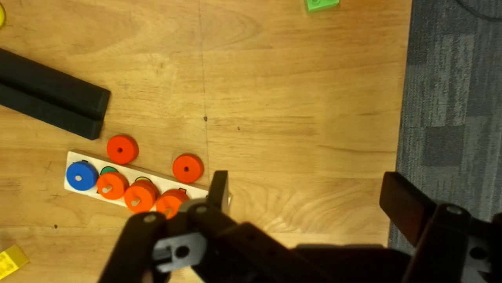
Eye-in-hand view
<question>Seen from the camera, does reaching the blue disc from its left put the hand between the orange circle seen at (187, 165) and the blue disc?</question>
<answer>no</answer>
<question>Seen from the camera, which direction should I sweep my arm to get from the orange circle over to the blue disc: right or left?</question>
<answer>left</answer>
